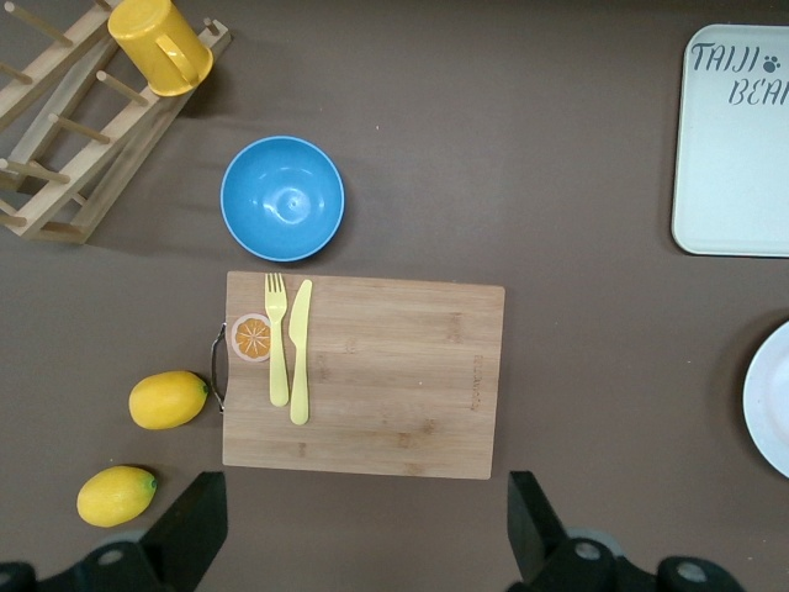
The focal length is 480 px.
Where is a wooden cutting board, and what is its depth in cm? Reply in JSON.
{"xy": [403, 357], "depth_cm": 57.1}
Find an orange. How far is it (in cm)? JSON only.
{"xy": [250, 336], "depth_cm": 56.4}
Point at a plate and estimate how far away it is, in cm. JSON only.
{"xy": [766, 400], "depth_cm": 57.2}
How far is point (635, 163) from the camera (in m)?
0.57
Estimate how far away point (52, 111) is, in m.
0.54
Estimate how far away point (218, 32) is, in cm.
53.3
